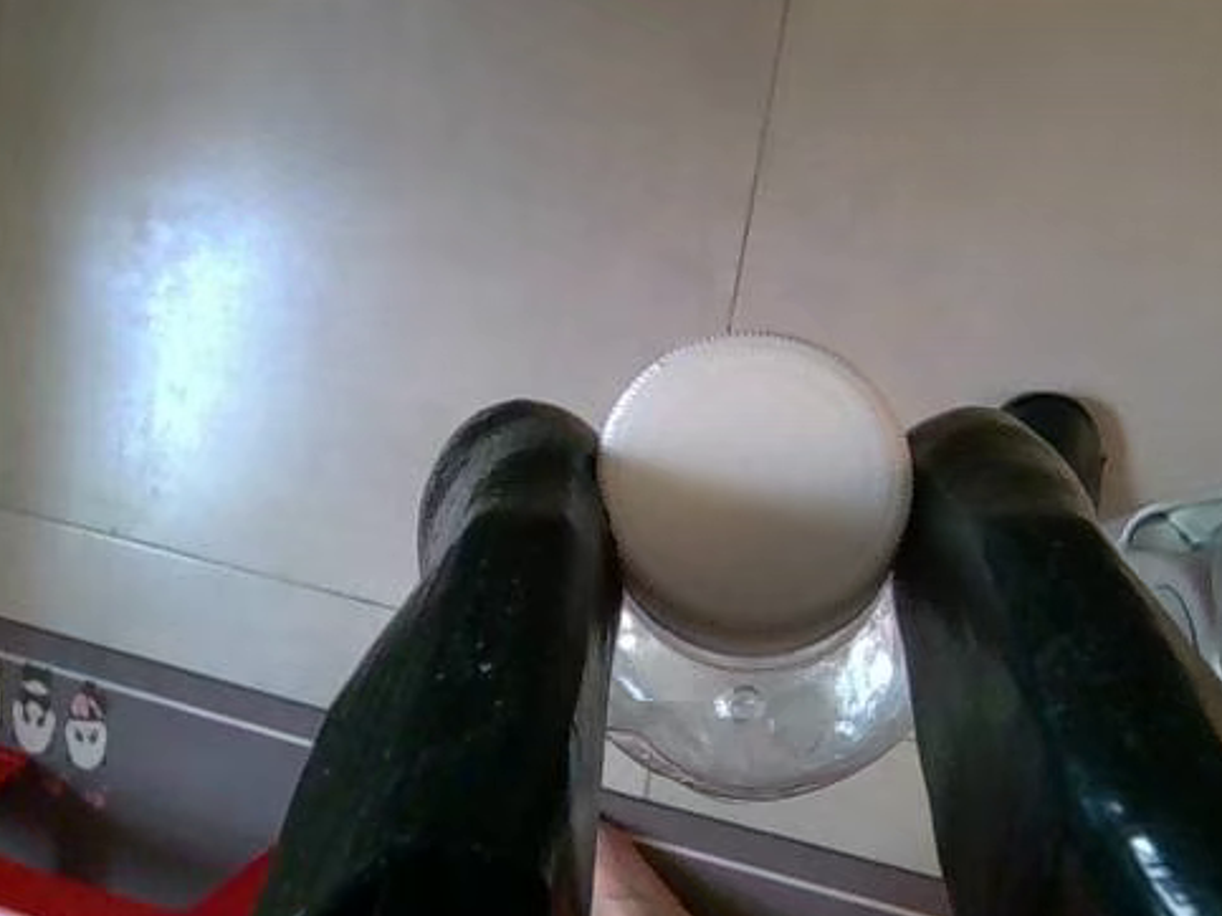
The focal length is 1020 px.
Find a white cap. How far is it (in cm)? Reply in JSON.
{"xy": [755, 456], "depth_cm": 8.6}
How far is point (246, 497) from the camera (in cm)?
74.9
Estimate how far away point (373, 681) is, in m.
0.063
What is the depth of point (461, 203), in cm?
68.0
